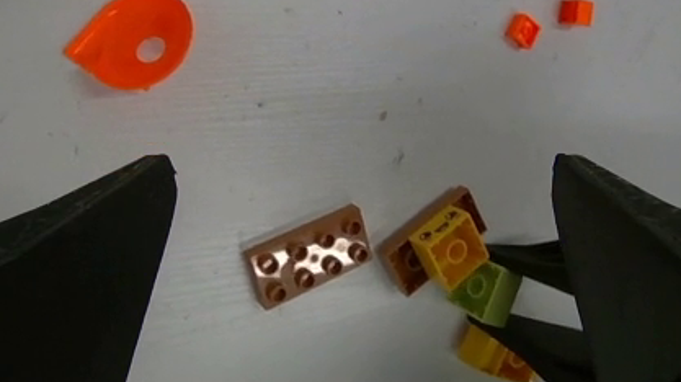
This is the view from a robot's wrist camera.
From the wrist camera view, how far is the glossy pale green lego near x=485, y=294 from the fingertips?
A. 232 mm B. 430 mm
A

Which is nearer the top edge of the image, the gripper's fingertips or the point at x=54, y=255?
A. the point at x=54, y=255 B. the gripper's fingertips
B

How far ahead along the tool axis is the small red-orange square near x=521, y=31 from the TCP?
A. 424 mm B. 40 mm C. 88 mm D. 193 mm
D

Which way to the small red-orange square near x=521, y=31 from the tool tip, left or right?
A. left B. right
B

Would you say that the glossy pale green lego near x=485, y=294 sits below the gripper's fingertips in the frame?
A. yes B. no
A

